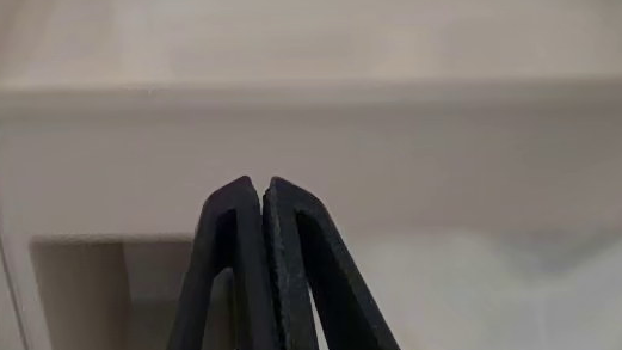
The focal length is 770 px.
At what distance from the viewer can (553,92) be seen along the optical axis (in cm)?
40.0

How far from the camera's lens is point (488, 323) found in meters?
0.64

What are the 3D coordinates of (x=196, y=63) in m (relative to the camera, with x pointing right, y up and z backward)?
(-0.059, 0.055, -0.387)

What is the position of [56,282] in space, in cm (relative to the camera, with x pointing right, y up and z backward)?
(-17.7, -7.4, -50.8)

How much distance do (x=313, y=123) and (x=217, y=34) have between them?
73 mm

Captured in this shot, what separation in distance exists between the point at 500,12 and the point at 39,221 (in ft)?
0.93

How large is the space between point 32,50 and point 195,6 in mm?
98

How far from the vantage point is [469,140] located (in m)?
0.41

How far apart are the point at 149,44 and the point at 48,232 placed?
0.12 meters

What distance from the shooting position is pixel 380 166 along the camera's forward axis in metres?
0.42

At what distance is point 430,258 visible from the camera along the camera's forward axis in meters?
0.61

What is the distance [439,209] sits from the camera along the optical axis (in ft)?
1.45

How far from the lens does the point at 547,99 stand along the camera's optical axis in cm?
40.2

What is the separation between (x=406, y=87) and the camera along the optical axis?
15.29 inches

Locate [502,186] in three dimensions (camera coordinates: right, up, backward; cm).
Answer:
(10.1, -0.8, -43.7)

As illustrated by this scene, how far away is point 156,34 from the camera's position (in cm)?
41.2

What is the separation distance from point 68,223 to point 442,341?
349 mm

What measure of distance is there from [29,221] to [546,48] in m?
0.29
